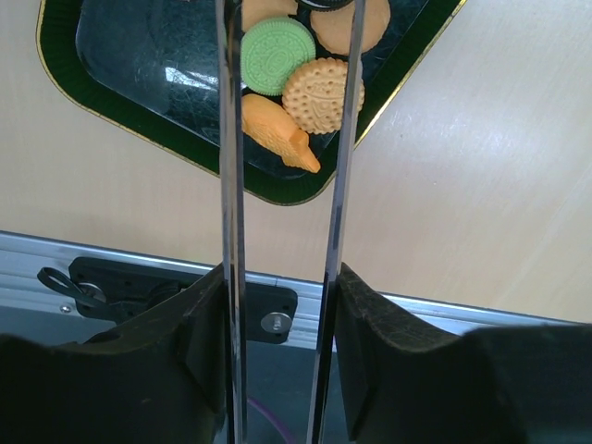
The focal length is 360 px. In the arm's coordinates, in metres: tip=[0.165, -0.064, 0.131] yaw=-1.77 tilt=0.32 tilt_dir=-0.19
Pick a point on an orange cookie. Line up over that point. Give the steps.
Orange cookie: at (268, 124)
Where the gripper would land: (290, 165)
Offset right in the image ≈ -0.011 m
Offset up in the image ≈ 0.031 m
Image right, in the arm's axes = (cos(yaw), sin(yaw)) = (cos(-1.77), sin(-1.77)) = (-0.198, -0.980)
Image up, in the arm's axes = (-sin(yaw), cos(yaw)) = (0.980, -0.198)
Move = offset right × image right + offset up × image up = -0.011 × (-0.198, -0.980) + 0.031 × (0.980, -0.198) = (0.033, 0.005) m
Target = tip + move = (0.165, -0.064) + (0.033, 0.005) = (0.198, -0.059) m
Length of the move = √(0.033² + 0.005²) = 0.033 m
Lined up to begin with (within 0.02 m)? 0.033 ≥ 0.02, so no
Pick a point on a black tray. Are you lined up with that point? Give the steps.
Black tray: at (130, 57)
Where the gripper would land: (290, 165)
Offset right in the image ≈ -0.095 m
Offset up in the image ≈ 0.065 m
Image right, in the arm's axes = (cos(yaw), sin(yaw)) = (cos(-1.77), sin(-1.77)) = (-0.198, -0.980)
Image up, in the arm's axes = (-sin(yaw), cos(yaw)) = (0.980, -0.198)
Move = offset right × image right + offset up × image up = -0.095 × (-0.198, -0.980) + 0.065 × (0.980, -0.198) = (0.083, 0.080) m
Target = tip + move = (0.165, -0.064) + (0.083, 0.080) = (0.248, 0.016) m
Length of the move = √(0.083² + 0.080²) = 0.115 m
Lined up (within 0.02 m)? 0.115 ≥ 0.02, so no
